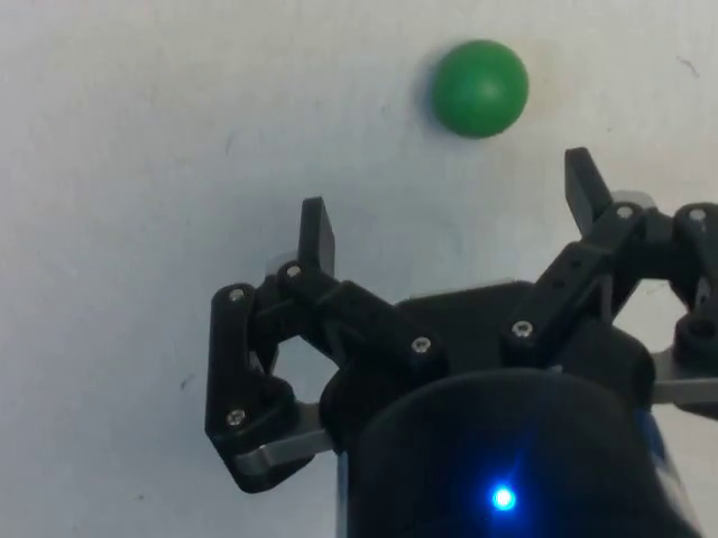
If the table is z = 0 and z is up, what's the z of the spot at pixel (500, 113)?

3.9 centimetres

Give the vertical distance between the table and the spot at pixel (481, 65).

3.5 centimetres

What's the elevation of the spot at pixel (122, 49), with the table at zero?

0.0 centimetres

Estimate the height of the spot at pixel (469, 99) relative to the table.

4.1 centimetres

